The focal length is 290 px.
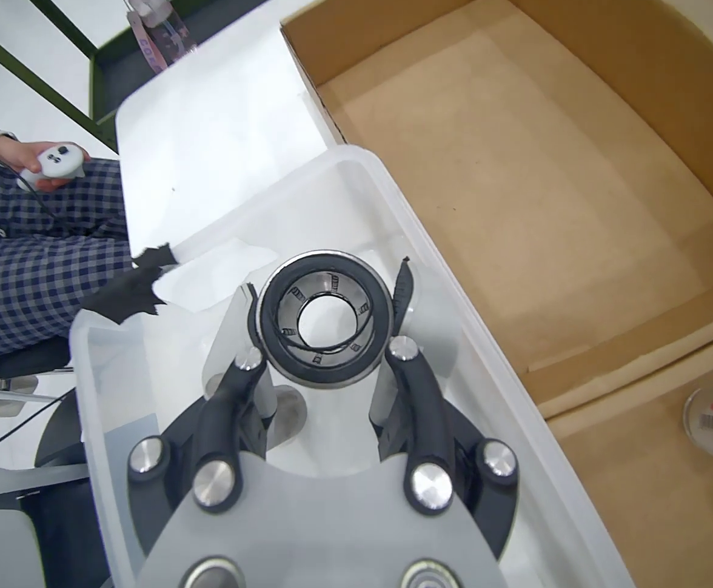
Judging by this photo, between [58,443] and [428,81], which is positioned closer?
[428,81]

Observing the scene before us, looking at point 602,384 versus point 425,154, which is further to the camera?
point 425,154

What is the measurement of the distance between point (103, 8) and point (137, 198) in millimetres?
2873

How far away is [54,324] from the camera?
16.39 inches

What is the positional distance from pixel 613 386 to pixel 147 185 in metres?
0.419

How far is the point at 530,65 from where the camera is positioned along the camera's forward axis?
0.743ft

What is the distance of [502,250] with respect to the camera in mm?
203

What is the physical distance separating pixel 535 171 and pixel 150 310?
0.918 ft

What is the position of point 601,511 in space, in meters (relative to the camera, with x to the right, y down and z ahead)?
(0.139, 0.123, 0.161)

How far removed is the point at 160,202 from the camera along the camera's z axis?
0.950 ft

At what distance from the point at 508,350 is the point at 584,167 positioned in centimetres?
14.1

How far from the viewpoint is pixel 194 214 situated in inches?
10.82

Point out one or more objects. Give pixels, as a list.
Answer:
- bearing ring (327,371)
- clear plastic bin (418,231)

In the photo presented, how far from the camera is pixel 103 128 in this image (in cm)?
56.6

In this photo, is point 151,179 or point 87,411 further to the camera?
point 151,179

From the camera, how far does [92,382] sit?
15.0 centimetres

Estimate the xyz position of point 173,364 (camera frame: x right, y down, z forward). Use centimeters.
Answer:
(-15.9, 6.1, 24.0)

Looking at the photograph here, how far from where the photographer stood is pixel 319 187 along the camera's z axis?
14.9cm
